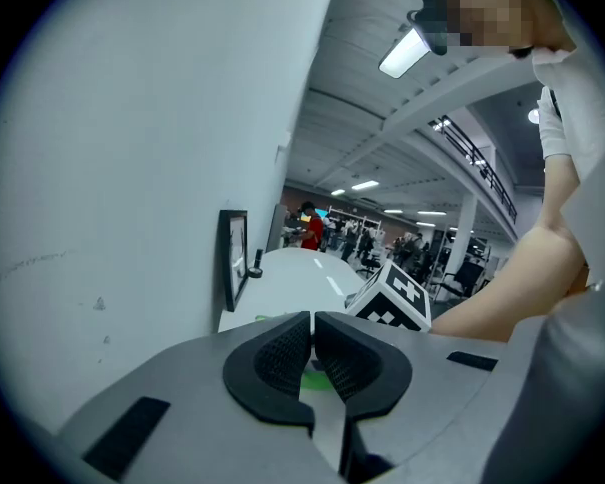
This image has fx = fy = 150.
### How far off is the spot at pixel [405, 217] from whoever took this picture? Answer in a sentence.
The spot at pixel [405, 217] has a depth from the camera of 4.29m.

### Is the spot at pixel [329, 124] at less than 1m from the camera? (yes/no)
no

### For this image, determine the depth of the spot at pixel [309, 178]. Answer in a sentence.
The camera depth at the spot at pixel [309, 178] is 3.95m.

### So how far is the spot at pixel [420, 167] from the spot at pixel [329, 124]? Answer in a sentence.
Going straight from the spot at pixel [420, 167] to the spot at pixel [329, 124] covers 1.97m.

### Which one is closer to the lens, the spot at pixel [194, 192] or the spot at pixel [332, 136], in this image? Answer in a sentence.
In the comparison between the spot at pixel [194, 192] and the spot at pixel [332, 136], the closer to the camera is the spot at pixel [194, 192].

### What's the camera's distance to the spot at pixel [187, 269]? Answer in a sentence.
The spot at pixel [187, 269] sits 0.17m from the camera.

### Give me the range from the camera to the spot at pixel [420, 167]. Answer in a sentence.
Relative to the camera, the spot at pixel [420, 167] sits at a depth of 2.34m.

